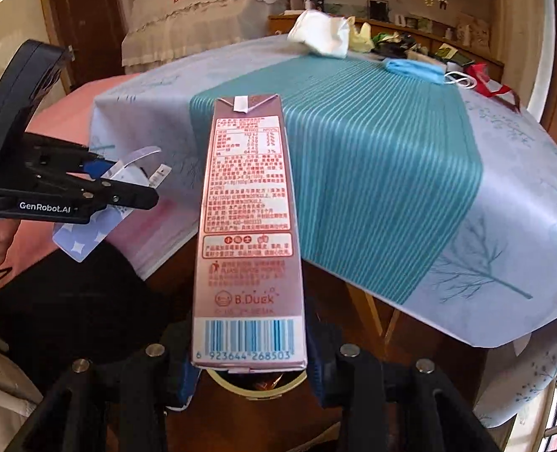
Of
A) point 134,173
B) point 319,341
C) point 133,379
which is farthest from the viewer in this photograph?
point 134,173

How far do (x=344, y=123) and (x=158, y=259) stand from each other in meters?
0.51

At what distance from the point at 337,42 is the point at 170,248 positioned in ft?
1.71

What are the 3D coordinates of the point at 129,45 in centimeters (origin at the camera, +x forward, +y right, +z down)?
(165.5, -131.4, -169.9)

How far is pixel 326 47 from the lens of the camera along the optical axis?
286 mm

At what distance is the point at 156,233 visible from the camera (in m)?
0.50

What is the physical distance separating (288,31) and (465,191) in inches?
56.23

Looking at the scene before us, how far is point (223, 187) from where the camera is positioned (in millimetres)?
108

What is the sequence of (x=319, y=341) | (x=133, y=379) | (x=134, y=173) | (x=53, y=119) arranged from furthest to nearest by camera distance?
(x=53, y=119) → (x=134, y=173) → (x=319, y=341) → (x=133, y=379)

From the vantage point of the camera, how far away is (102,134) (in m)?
0.28

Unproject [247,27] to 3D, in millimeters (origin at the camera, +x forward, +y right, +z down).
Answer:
(1167, -146, -1155)

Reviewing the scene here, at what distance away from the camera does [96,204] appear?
130 mm

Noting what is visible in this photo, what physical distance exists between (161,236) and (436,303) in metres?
0.52

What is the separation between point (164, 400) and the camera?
0.200 feet

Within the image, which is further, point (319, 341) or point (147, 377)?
point (319, 341)

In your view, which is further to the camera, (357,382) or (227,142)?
(227,142)

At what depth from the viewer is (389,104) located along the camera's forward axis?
6.89 inches

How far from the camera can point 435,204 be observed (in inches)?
5.05

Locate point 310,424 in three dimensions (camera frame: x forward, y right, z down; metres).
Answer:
(0.556, 0.105, 0.544)

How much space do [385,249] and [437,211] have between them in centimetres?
4.9

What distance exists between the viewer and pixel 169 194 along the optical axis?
279 mm

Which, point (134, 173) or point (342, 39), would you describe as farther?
point (342, 39)

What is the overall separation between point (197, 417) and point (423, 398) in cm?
73.0
